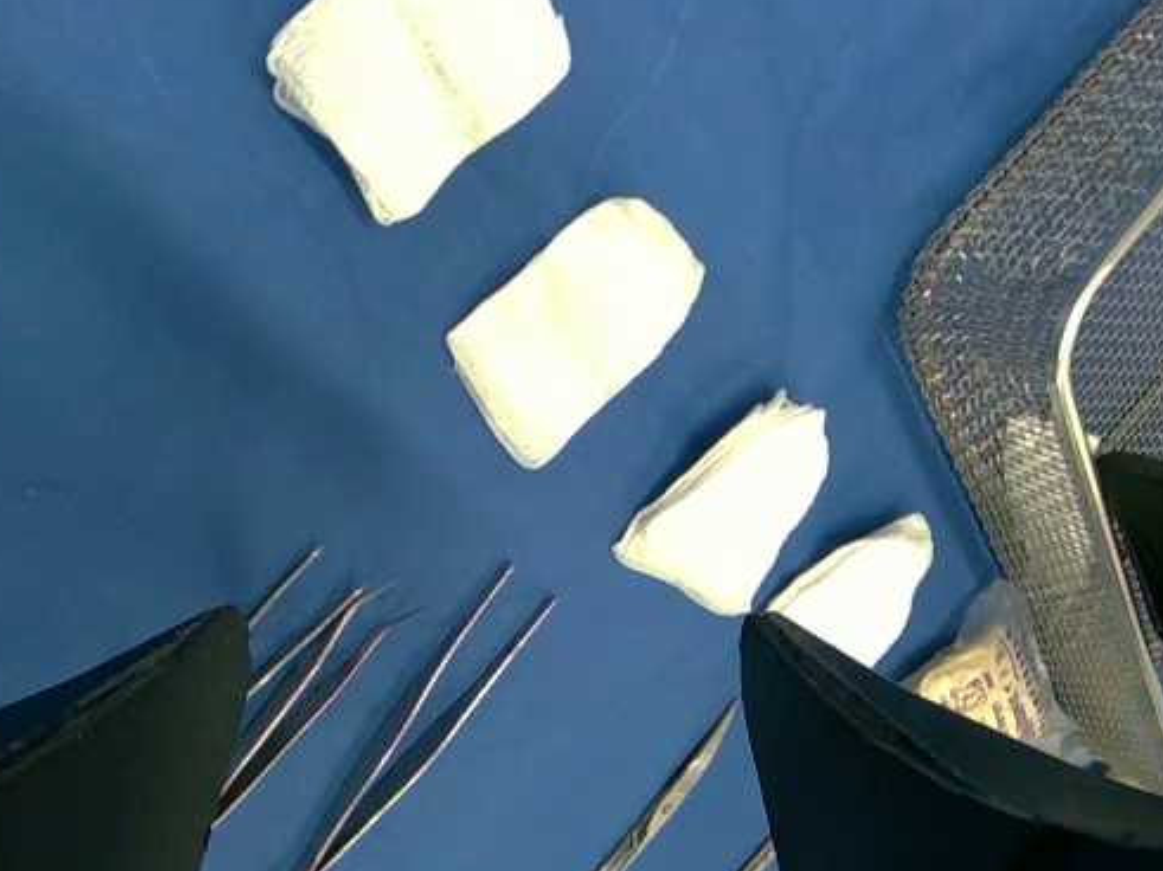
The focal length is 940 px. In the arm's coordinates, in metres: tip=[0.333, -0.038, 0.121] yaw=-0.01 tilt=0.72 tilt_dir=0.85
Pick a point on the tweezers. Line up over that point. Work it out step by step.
Tweezers: pixel (377, 782)
Spot straight below the gripper: (310, 464)
Gap right in the image ≈ 0.013 m
Gap up in the image ≈ -0.101 m
Image right, in the arm's axes = (cos(yaw), sin(yaw)) = (cos(-0.01), sin(-0.01)) = (1.000, -0.010)
Image up, in the arm's axes = (-sin(yaw), cos(yaw)) = (0.010, 1.000)
Move = gap right × image right + gap up × image up = 0.013 × (1.000, -0.010) + (-0.101) × (0.010, 1.000) = (0.012, -0.101) m
Target = tip + move = (0.333, -0.038) + (0.012, -0.101) = (0.345, -0.139) m
Distance to move = √(0.012² + (-0.101)²) = 0.102 m
Already lined up (within 0.02 m)? 0.102 ≥ 0.02, so no
